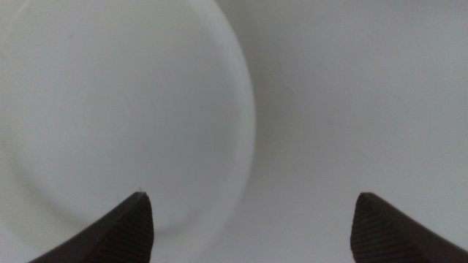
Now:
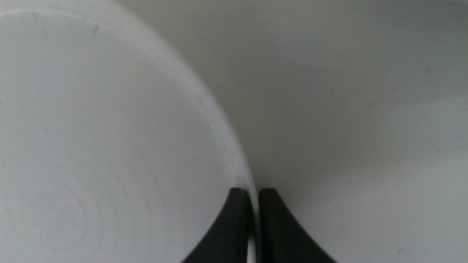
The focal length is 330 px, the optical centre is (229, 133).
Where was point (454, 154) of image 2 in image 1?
[366, 61]
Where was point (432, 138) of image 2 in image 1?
[354, 51]
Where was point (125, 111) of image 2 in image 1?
[168, 29]
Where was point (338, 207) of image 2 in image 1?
[297, 95]
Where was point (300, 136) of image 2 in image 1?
[277, 48]
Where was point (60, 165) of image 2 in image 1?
[120, 64]
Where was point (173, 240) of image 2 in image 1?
[191, 117]
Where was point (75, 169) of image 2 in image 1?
[130, 66]
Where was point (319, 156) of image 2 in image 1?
[288, 62]
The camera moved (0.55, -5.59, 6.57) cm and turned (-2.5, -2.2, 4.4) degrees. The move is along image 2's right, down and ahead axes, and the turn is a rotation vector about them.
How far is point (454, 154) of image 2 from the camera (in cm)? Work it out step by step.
In image 1: (366, 61)
Lens distortion: small
With the camera's turn undone = (366, 61) rotated by (2.5, 2.2, -4.4) degrees = (376, 33)
Parallax in y = 33 - 154 = -121 px
Pixels from centre = 33 - 133 = -100 px
Depth = (focal length × move down - pixels from centre × move ahead) / parallax = (330 × (-5.59) - (-100) × 6.57) / (-121) = (-1844.7 - (-657)) / (-121) = -1187.7 / (-121) = 9.8 cm
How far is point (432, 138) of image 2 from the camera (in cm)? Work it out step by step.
In image 1: (354, 51)
Lens distortion: small
With the camera's turn undone = (354, 51) rotated by (2.5, 2.2, -4.4) degrees = (363, 24)
Parallax in y = 24 - 138 = -114 px
Pixels from centre = 24 - 133 = -109 px
Depth = (focal length × move down - pixels from centre × move ahead) / parallax = (330 × (-5.59) - (-109) × 6.57) / (-114) = (-1844.7 - (-716.13)) / (-114) = -1128.57 / (-114) = 9.9 cm
